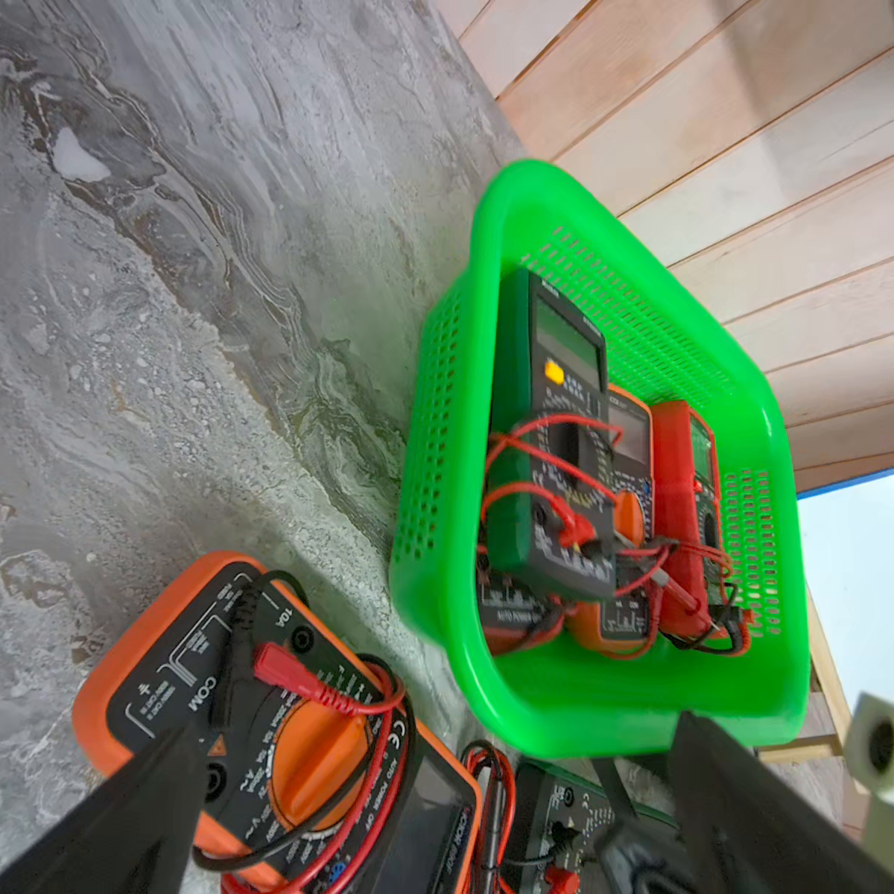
[request] After a quarter turn clockwise of the image, which of the green-edged multimeter seen at <550, 358> or the orange multimeter seen at <287, 749> lies closer to the left edge?
[reply] The orange multimeter
[request] If the green-edged multimeter seen at <550, 358> were perfectly sharp in this shot, would any blur on the orange multimeter seen at <287, 749> come from it being behind the focus or in front of the focus?
[reply] In front of the focus
[request] Which direction, right or left as seen in the image, should the orange multimeter seen at <287, 749> be nudged to get it closer to the green-edged multimeter seen at <550, 358>?
[reply] Right
